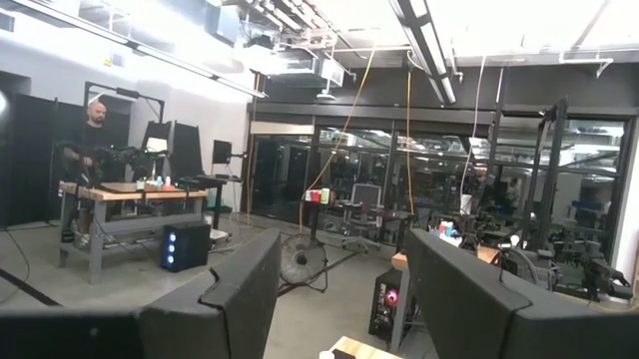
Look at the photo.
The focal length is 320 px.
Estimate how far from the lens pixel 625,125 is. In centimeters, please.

Estimated at 375.3 centimeters.

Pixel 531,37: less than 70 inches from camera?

no

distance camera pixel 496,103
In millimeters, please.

About 4430 millimeters from the camera.

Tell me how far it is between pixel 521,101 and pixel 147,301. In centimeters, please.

I'd say 491.9 centimeters.

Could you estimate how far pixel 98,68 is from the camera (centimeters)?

Around 387.9 centimeters.

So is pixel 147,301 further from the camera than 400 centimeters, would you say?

no

